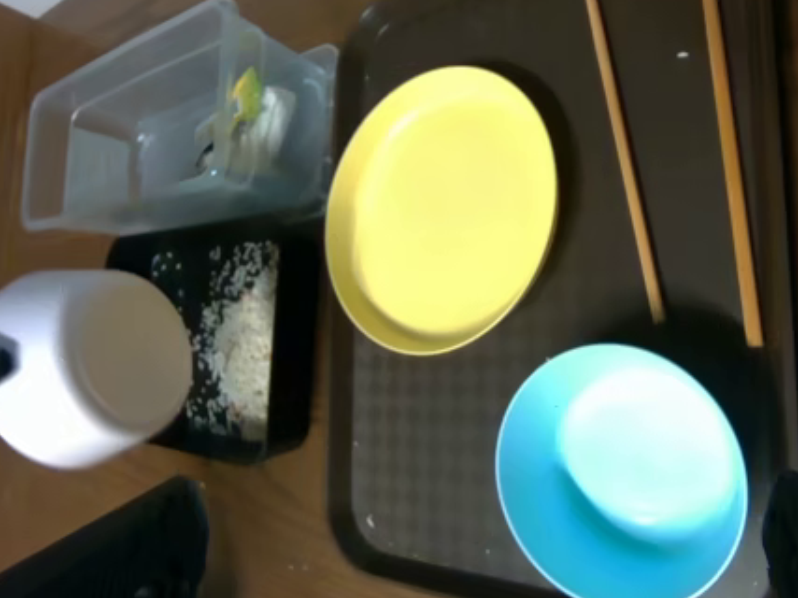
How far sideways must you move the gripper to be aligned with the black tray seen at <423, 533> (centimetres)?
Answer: 3.3 centimetres to the left
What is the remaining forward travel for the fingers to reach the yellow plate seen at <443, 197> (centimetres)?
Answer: 32.4 centimetres
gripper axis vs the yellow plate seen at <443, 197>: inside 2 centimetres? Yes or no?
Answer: no
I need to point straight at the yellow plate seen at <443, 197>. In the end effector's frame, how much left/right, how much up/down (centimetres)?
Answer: 2.1 centimetres to the left, 3.1 centimetres down
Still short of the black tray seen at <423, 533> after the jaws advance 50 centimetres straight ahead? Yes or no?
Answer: no
